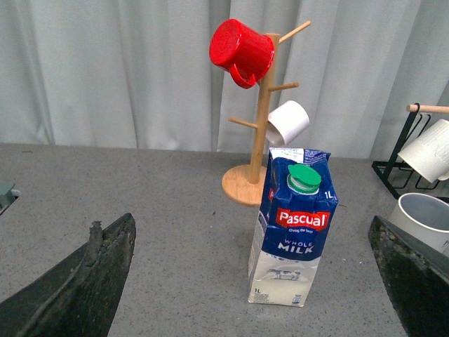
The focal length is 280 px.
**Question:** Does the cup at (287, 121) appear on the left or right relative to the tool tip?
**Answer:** right

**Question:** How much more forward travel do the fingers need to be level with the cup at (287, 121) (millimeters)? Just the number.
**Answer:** 405

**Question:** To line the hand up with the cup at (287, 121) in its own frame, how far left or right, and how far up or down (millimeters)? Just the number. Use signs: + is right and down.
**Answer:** (105, 104)

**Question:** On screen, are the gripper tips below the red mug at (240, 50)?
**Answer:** yes

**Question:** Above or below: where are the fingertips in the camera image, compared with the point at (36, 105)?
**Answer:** below

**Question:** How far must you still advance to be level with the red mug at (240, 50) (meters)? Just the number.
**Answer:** 0.330

